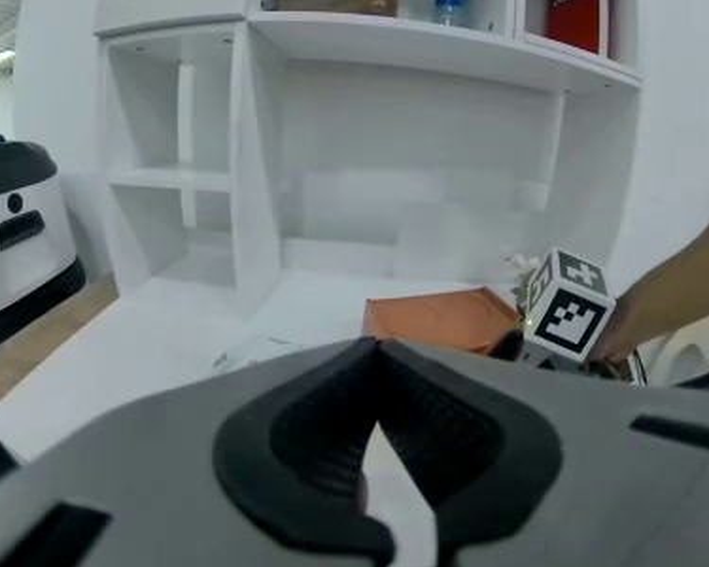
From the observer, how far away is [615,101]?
13.89 inches

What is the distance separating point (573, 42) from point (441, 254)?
22.81 inches

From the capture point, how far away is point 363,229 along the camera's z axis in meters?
0.743

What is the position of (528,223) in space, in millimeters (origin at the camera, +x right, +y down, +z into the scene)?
(440, -133, 636)

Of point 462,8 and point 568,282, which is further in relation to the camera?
point 462,8

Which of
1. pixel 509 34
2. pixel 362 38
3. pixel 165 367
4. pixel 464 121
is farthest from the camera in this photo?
pixel 464 121

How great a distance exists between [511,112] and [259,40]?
0.596m

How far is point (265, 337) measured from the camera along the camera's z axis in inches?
17.74

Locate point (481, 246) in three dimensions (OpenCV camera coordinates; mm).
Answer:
(316, -82, 669)

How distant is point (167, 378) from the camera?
40.3 cm

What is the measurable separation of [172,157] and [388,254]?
581 millimetres

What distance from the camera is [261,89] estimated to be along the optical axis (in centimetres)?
40.5

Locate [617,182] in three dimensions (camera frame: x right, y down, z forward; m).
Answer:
(0.518, -0.166, 0.404)

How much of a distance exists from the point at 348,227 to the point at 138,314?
20.49 inches

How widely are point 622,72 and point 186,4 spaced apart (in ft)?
2.433

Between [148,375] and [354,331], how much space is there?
1.139 ft

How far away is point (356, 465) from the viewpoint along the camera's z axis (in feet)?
0.354

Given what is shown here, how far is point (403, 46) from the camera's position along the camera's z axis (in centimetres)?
36.1

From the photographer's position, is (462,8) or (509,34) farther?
(462,8)

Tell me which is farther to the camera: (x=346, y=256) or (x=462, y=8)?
(x=346, y=256)

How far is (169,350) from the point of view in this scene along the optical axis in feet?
1.484

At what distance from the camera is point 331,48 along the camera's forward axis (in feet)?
1.354

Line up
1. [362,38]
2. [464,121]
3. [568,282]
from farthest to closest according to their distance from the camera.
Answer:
[464,121]
[362,38]
[568,282]
